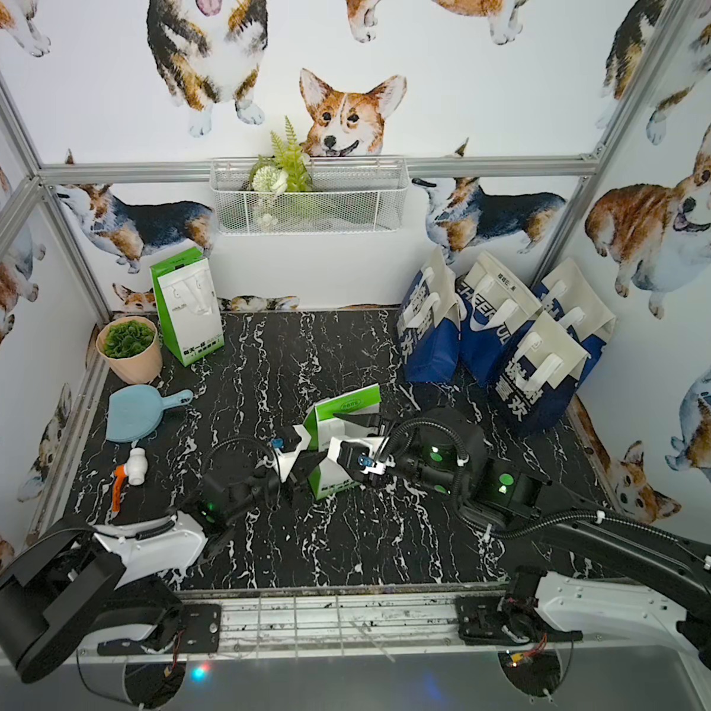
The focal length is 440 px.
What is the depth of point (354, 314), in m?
1.247
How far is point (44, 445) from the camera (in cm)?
97.0
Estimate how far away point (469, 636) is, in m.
0.740
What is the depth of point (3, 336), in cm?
82.9
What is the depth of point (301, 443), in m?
0.685
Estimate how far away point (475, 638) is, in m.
0.738
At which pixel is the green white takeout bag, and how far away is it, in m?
(185, 294), 0.970 m
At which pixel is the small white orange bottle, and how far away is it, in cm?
(135, 470), 91.0 cm
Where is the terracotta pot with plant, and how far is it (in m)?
(130, 344), 1.036 m
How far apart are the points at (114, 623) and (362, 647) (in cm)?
42.3
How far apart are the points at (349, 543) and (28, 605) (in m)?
0.561
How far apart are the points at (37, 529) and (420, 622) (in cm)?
77.2
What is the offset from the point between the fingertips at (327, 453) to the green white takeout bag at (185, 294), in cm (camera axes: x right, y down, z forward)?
-29.9, -30.5, 18.3
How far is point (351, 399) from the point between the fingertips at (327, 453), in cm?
11.9
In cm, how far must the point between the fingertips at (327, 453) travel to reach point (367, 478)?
17.3
